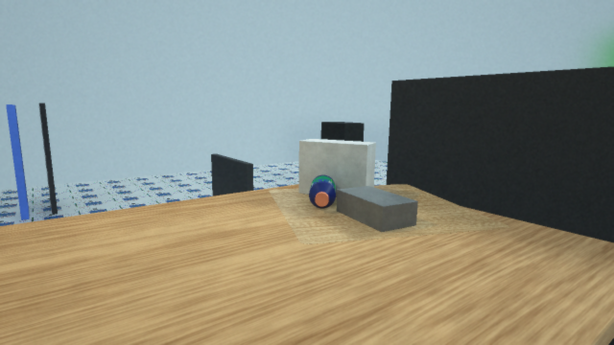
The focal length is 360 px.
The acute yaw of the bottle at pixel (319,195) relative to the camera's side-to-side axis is 86 degrees.
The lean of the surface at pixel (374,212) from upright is 0 degrees.
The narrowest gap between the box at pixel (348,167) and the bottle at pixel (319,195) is 8 millimeters.
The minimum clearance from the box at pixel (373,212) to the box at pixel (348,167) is 41 millimeters.
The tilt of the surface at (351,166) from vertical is 0 degrees.
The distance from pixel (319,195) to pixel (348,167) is 151 millimeters.
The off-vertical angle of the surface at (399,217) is 0 degrees.
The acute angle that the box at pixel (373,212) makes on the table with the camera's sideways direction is 62 degrees.
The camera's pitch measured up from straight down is 80 degrees.
